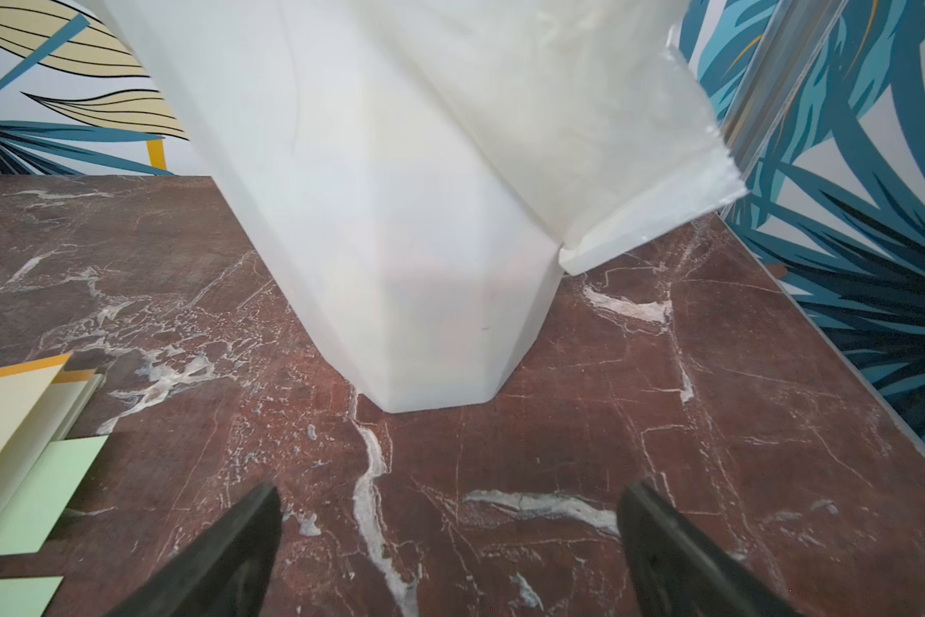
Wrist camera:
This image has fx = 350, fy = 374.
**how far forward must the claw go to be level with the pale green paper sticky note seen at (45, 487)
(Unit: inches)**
Around 2.3 in.

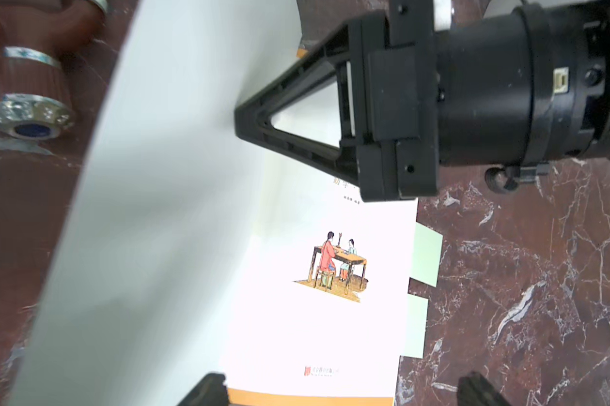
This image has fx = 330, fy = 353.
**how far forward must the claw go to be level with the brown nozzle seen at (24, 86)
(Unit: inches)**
Around 4.3 in.

